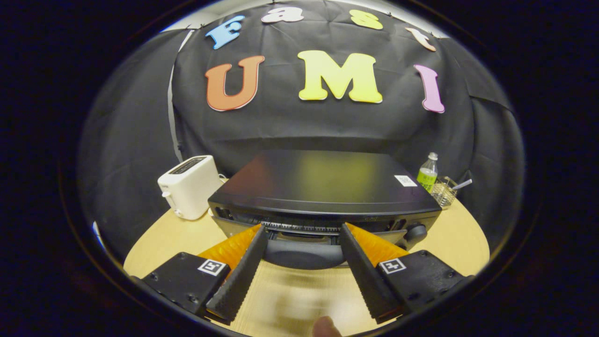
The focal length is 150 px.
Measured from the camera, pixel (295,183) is 8.1 inches away.
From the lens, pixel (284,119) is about 22.5 inches away.
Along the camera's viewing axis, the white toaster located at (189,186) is 12.7 inches out.
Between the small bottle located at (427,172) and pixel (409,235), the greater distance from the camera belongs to the small bottle located at (427,172).
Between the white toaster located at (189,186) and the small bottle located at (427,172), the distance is 26.0 inches.
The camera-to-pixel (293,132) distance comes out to 23.1 inches.
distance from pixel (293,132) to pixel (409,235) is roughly 21.7 inches
